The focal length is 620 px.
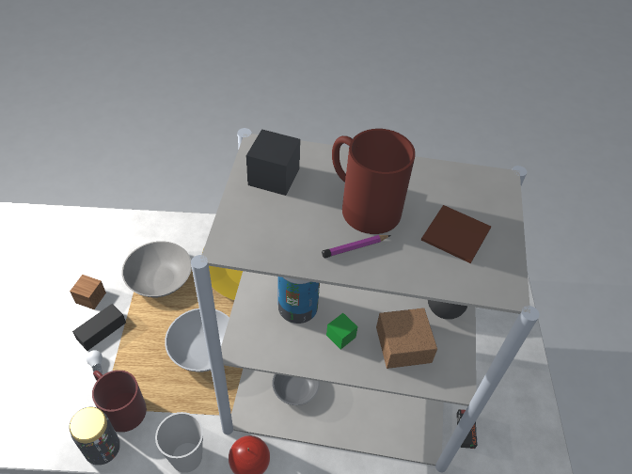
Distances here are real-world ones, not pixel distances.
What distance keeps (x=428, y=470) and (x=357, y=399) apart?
18.3cm

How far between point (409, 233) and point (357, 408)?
522 millimetres

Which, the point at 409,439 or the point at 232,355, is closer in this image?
the point at 232,355

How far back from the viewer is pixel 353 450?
1148mm

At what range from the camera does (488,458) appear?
3.786 feet

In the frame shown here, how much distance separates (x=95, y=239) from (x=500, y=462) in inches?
39.29

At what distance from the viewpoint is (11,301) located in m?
1.323

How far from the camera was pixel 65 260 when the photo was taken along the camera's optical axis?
139.7cm

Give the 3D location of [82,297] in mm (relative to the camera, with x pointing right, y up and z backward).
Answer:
(-492, -128, -1293)

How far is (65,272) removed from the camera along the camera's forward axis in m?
1.377

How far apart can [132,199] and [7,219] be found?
1145 mm

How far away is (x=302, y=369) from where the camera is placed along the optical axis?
0.959 metres

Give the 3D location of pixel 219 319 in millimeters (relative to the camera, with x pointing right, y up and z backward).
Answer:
(-201, -171, -1280)

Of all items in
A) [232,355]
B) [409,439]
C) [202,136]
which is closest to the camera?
[232,355]

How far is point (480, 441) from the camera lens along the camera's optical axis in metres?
1.174

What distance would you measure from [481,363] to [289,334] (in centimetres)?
49.0

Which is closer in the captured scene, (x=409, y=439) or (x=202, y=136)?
(x=409, y=439)

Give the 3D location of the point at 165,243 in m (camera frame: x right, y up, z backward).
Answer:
(-0.339, -0.014, -1.388)

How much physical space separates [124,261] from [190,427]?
16.77 inches

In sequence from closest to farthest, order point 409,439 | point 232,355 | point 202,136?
point 232,355, point 409,439, point 202,136

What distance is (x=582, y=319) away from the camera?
7.625 feet

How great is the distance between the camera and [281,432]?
116.1cm
